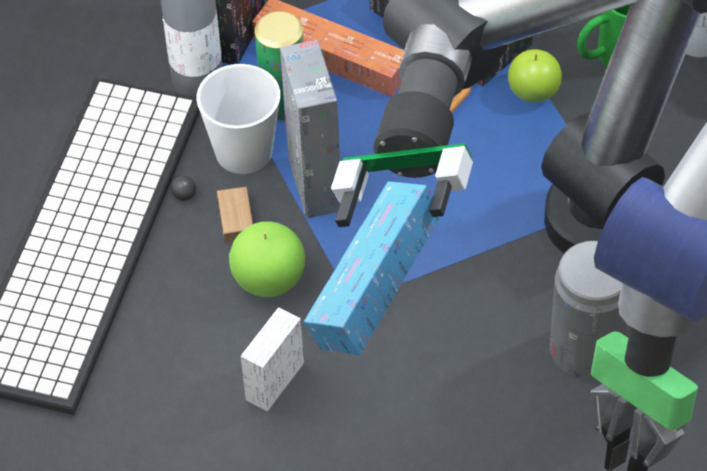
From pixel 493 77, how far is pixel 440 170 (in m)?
0.473

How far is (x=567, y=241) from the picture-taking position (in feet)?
8.137

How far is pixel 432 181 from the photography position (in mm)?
2571

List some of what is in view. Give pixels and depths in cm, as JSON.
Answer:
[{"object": "block", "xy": [234, 212], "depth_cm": 253.0}, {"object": "keyboard", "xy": [88, 240], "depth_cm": 251.4}]

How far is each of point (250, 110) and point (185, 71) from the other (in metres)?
0.090

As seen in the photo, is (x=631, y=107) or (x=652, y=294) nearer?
(x=652, y=294)

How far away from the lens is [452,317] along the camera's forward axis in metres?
2.461

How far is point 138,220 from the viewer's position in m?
2.528

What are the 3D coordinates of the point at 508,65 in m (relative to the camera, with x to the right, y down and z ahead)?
(0.179, -0.196, 2.669)

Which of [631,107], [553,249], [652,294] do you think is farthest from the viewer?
[553,249]

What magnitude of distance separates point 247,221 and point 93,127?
22.4 centimetres

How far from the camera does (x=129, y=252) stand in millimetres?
2506

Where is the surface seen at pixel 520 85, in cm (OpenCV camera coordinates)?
(18.8, -16.9, 260.0)

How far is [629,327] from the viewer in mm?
2448

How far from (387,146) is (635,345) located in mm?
338

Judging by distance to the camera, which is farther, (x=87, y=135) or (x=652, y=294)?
(x=87, y=135)

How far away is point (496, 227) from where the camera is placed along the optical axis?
253.0cm

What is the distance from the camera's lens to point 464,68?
231.7cm
